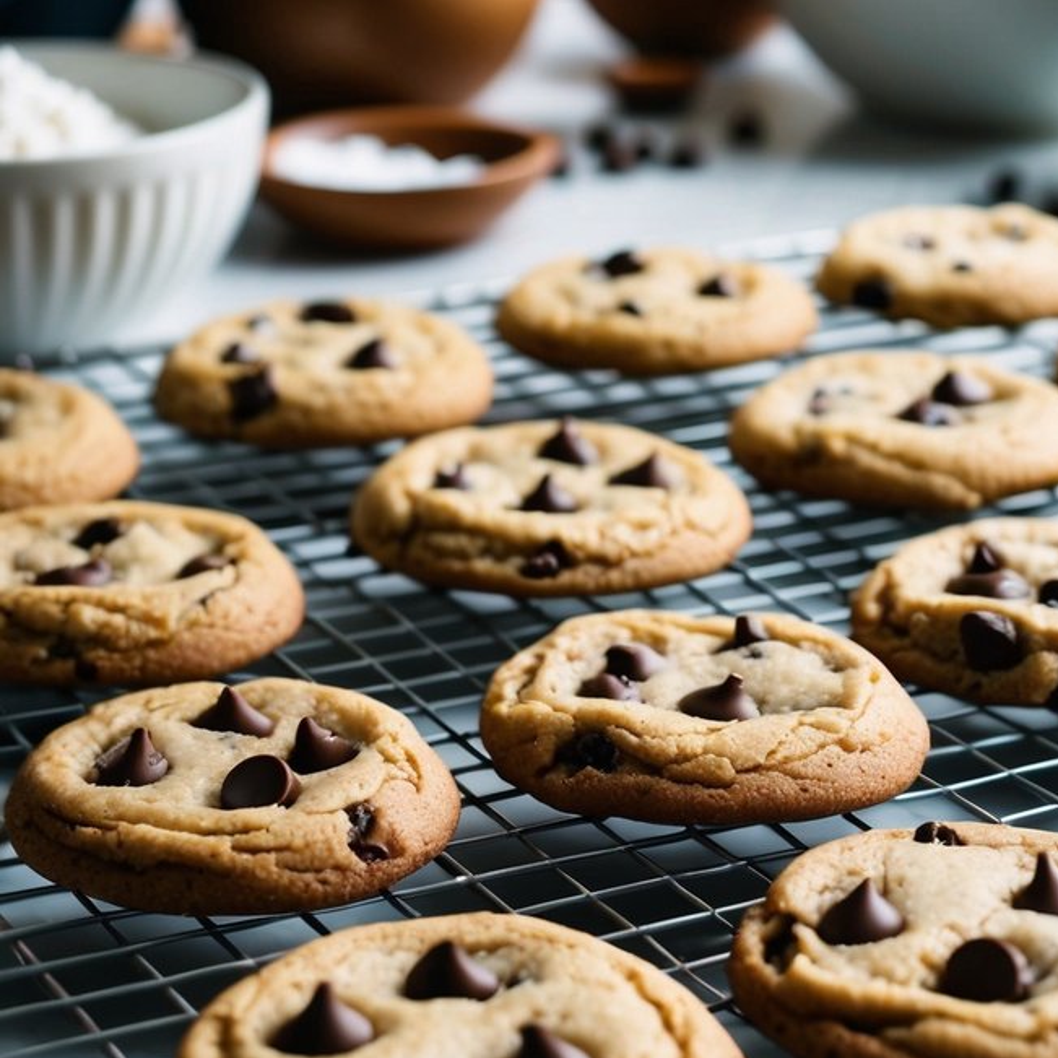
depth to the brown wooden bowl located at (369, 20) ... 1.37 m
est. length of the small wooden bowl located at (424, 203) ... 0.11 m
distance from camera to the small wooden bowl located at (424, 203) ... 1.29 m
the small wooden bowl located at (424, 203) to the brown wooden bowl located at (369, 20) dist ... 0.11 m
